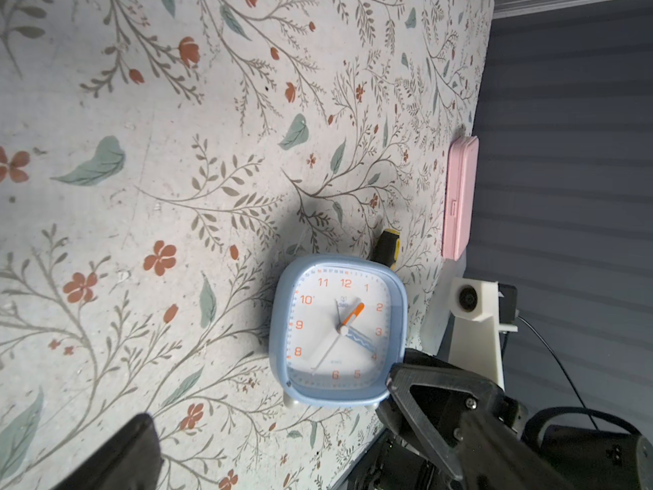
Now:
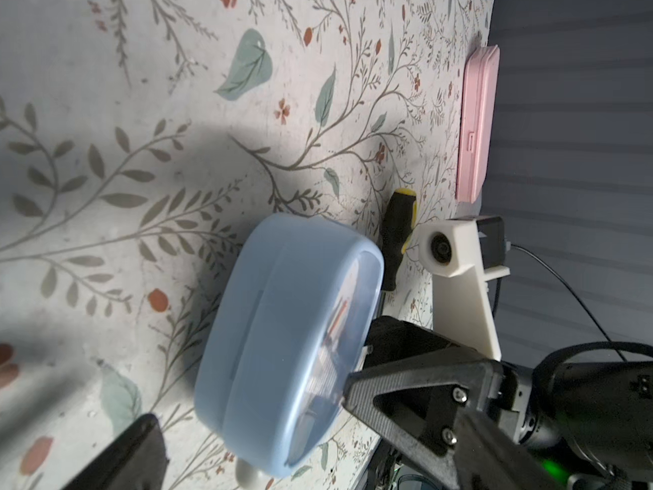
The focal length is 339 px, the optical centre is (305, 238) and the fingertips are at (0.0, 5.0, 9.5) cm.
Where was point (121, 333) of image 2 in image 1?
[215, 263]
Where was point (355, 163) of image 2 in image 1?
[355, 203]
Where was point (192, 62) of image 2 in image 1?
[269, 128]
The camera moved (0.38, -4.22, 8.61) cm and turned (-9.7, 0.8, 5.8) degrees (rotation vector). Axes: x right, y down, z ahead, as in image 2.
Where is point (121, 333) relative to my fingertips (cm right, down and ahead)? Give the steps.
Match in image 1: (215, 263)
Lens distortion: small
With the camera's turn undone = (215, 263) rotated by (9.7, -0.8, -5.8) degrees = (210, 215)
Shift in y = 215 - 333 = -118 px
Pixels from centre = 215 - 238 = -23 px
Depth = (focal length * move down - pixels from centre * move ahead) / shift = (339 * (-4.22) - (-23) * 8.61) / (-118) = (-1430.58 - (-198.03)) / (-118) = -1232.55 / (-118) = 10.4 cm
Right of the camera ≈ -5.7 cm
Down from the camera ≈ 2.7 cm
Offset = (right, down, depth) - fingertips = (-5.7, 2.7, 10.4) - (0.0, 5.0, 9.5) = (-5.7, -2.3, 0.9) cm
Would closing now pinch that exact spot? no
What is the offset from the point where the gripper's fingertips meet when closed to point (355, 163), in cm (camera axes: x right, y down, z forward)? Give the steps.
Match in image 1: (355, 203)
Lens distortion: small, but non-square pixels can throw off triangulation
Depth by eye ≈ 22.2 cm
Right of the camera ≈ 3.3 cm
Down from the camera ≈ -4.6 cm
Offset = (right, down, depth) - fingertips = (3.3, -4.6, 22.2) - (0.0, 5.0, 9.5) = (3.3, -9.6, 12.7) cm
Would closing now pinch that exact spot? no
